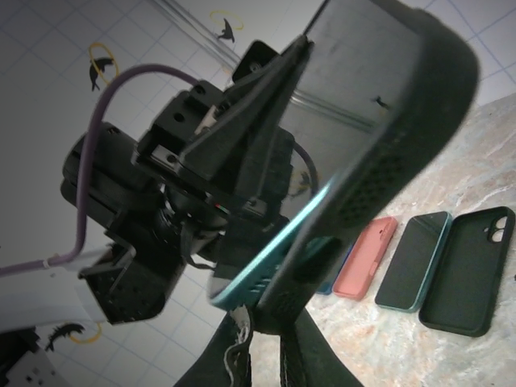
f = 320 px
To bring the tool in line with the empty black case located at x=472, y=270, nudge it right.
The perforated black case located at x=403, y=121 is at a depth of 0.039 metres.
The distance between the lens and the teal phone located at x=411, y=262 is 0.412 metres.
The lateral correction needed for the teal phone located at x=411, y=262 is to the right.
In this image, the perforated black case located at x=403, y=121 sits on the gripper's right.
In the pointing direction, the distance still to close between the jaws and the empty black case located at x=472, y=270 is 0.199 metres.
